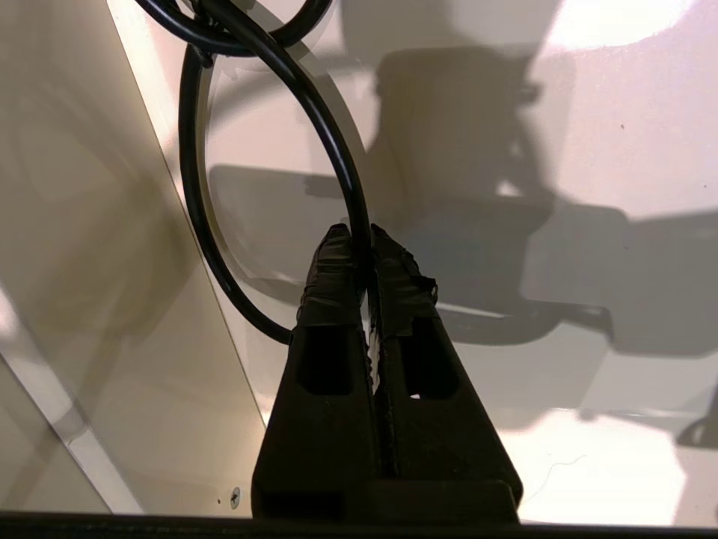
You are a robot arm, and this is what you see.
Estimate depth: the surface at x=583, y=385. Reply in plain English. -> The estimated depth of the surface at x=583, y=385 from the camera is 15.8 cm.
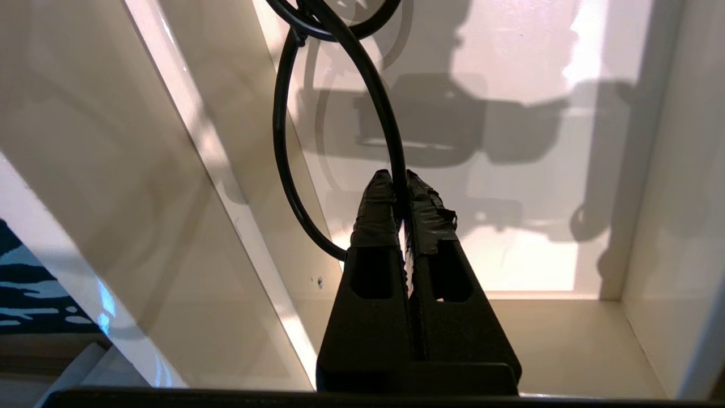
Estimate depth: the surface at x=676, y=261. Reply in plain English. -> The estimated depth of the surface at x=676, y=261 from the camera is 16.6 cm.
